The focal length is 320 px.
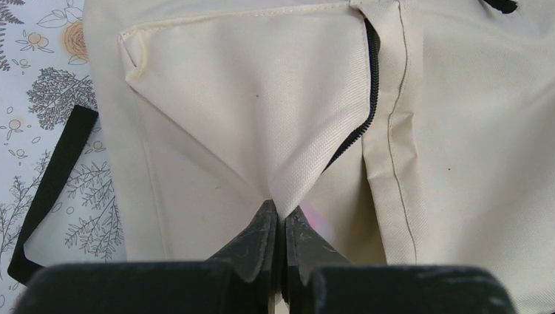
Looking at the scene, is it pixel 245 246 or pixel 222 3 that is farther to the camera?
pixel 222 3

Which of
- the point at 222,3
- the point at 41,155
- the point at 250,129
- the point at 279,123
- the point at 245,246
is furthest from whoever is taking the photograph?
the point at 41,155

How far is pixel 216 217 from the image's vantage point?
0.639ft

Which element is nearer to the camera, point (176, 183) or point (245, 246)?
point (245, 246)

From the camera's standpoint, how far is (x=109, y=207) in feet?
0.938

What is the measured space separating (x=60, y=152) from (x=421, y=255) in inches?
12.04

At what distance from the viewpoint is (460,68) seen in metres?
0.233

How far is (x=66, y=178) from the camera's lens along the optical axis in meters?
0.284

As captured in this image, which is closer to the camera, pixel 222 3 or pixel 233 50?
pixel 233 50

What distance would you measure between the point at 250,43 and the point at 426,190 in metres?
0.155

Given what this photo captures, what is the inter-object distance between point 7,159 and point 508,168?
0.416 meters

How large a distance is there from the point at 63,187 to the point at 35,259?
0.065 meters

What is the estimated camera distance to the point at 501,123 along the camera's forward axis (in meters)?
0.241

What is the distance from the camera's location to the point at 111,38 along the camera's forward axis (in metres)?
0.213

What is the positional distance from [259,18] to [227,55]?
0.029 m

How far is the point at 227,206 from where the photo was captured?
19.1 cm

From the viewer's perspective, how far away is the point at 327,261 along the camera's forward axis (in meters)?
0.077

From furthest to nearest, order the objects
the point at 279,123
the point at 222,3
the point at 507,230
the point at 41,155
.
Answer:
1. the point at 41,155
2. the point at 507,230
3. the point at 222,3
4. the point at 279,123

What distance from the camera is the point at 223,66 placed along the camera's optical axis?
179 millimetres

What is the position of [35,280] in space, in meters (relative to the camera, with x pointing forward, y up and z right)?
(0.033, -0.013, -0.025)

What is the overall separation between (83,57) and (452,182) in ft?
1.099

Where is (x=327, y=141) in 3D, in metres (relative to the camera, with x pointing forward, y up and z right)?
(0.134, 0.006, 0.021)

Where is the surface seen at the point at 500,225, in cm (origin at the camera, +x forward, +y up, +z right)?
(22.2, -5.0, 16.2)
